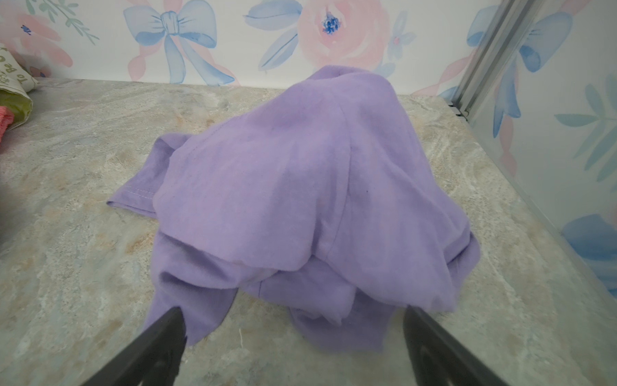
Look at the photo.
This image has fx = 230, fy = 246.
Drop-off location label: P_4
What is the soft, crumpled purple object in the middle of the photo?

A piece of cloth

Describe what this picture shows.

A crumpled lavender cloth lies on a mottled stone-look surface, with pale walls decorated with flowers and blue bows behind it and dark gripper tips at the bottom edge.

So how far away from us is pixel <260, 206> in this picture? Say it as you would aloud.

thirteen centimetres

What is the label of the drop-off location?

P_4

Work out how far the cloth at pixel <304, 189> is from the camera's viewpoint. Say it as you would aloud.

thirteen centimetres

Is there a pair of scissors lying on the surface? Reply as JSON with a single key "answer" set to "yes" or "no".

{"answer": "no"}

Does pixel <22, 14> fall at a range of less than 20 centimetres from the camera?

no

